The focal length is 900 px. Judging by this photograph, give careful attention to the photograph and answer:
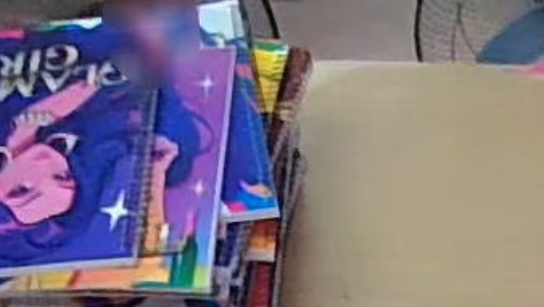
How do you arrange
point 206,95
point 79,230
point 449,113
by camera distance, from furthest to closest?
1. point 449,113
2. point 206,95
3. point 79,230

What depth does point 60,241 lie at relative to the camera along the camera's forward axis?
0.530m

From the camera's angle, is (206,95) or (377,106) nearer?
(206,95)

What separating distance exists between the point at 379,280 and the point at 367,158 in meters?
0.135

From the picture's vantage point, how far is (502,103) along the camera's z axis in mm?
864

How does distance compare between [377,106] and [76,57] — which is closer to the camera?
[76,57]

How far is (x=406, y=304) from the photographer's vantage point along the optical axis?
681 mm

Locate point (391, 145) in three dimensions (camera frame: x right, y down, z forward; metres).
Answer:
(0.109, -0.007, 0.815)

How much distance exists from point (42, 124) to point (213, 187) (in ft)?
0.414

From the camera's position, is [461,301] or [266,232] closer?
[266,232]

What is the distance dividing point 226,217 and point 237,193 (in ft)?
0.059

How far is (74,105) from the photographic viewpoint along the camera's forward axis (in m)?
0.611

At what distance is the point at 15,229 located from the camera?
543 millimetres

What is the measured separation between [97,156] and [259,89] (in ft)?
0.419

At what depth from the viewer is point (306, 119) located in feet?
2.703

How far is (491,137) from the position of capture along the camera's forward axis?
0.831 metres

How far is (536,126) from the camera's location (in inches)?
33.07

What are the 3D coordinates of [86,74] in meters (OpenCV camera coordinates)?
(-0.128, -0.054, 0.632)

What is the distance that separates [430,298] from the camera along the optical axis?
67.9cm

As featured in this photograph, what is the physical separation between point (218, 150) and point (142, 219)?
0.073 metres

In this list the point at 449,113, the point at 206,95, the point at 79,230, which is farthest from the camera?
the point at 449,113

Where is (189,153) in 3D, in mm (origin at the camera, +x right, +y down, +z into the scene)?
(-53, 0, 580)

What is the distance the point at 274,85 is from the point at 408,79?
27.7cm
